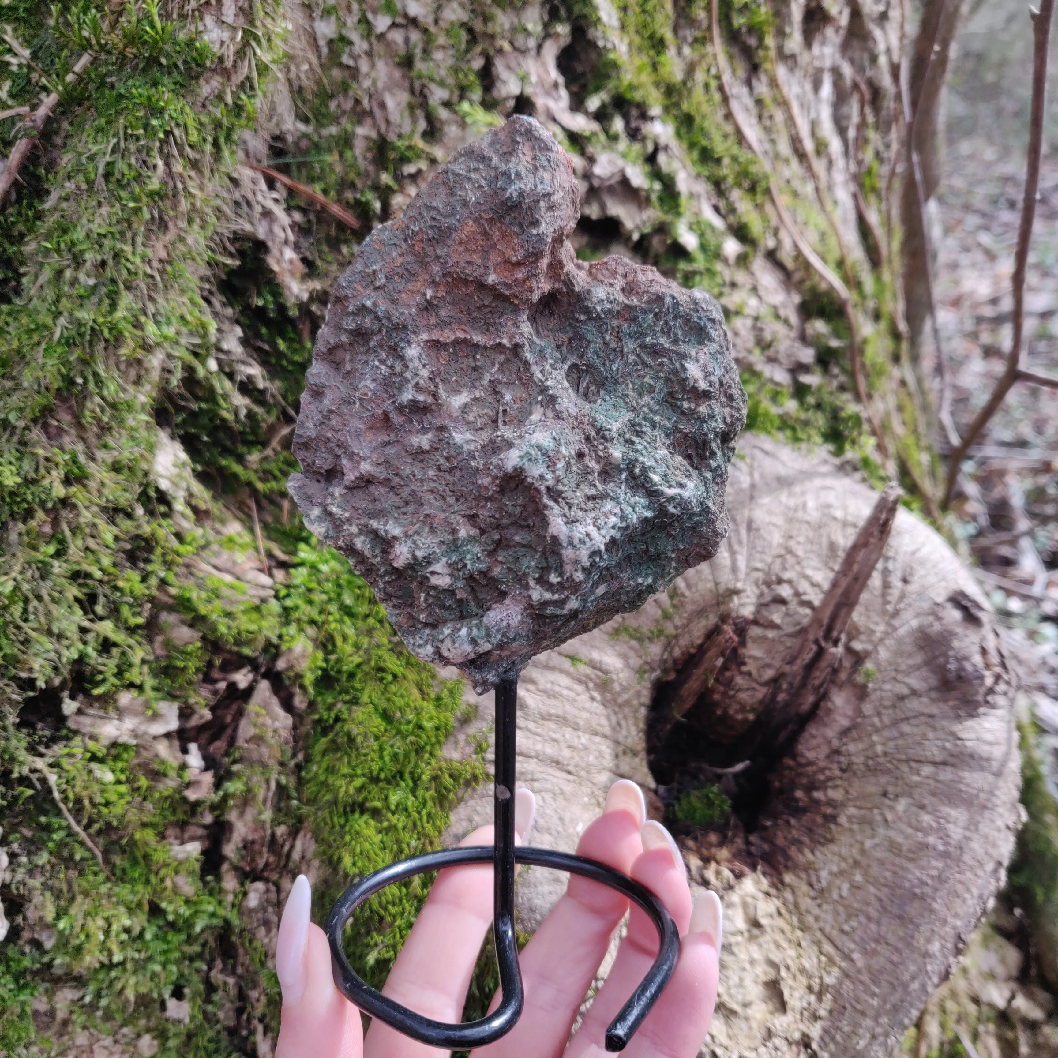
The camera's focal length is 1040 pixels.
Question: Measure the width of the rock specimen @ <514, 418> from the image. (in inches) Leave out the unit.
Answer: 3.1

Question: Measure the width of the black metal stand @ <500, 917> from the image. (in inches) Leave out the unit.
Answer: 2.4

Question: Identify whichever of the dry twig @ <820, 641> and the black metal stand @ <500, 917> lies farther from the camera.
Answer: dry twig

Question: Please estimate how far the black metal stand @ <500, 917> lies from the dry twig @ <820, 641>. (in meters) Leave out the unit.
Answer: 0.103

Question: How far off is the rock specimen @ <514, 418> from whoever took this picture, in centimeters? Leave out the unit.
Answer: 18.2

